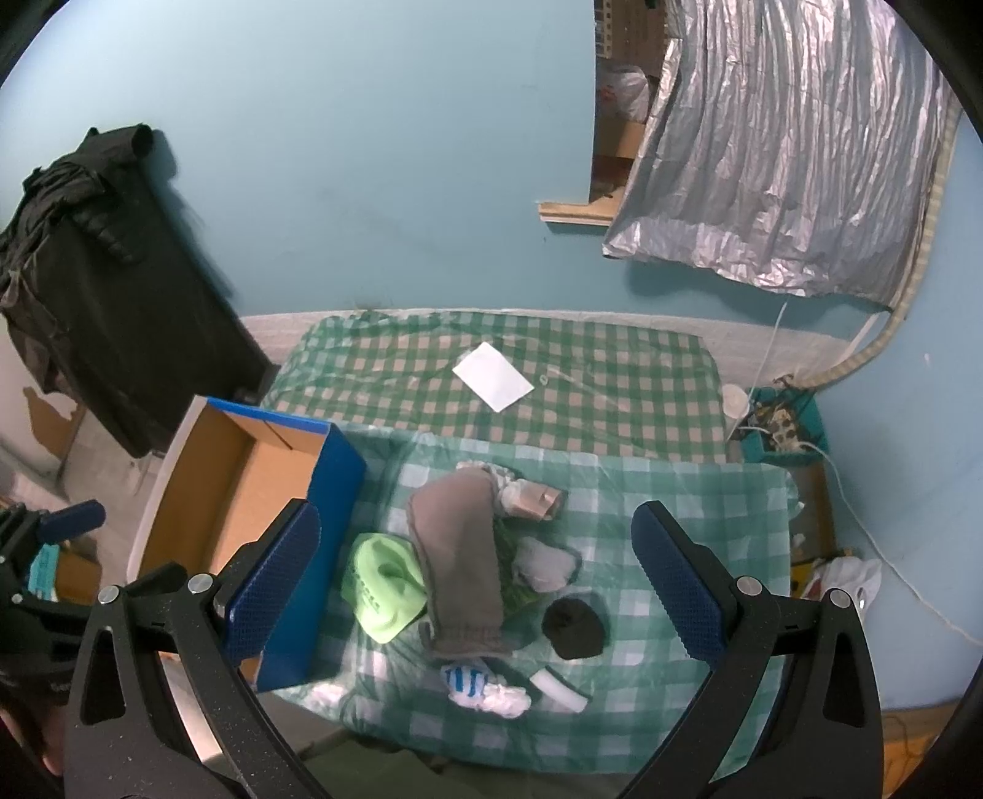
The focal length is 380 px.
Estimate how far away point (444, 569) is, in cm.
35.2
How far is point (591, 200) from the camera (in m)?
0.69
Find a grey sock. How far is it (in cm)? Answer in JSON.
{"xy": [544, 563], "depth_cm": 35.4}
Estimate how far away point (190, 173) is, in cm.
62.9
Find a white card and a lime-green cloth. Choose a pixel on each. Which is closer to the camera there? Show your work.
White card: pixel (493, 375), depth ≈ 92.2 cm
Lime-green cloth: pixel (381, 581), depth ≈ 35.4 cm
Compare the depths: 35.4 < 92.2
Closer: lime-green cloth
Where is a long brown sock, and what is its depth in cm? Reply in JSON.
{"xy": [458, 566], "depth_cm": 34.4}
